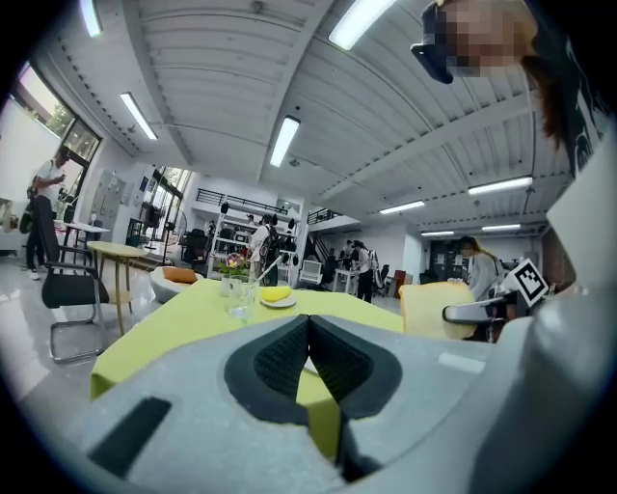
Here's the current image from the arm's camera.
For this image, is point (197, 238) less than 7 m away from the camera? Yes.
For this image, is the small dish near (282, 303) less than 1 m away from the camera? Yes.
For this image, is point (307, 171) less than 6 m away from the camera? Yes.
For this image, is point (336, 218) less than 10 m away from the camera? Yes.
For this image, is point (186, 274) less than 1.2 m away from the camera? No.
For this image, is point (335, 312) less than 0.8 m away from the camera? Yes.
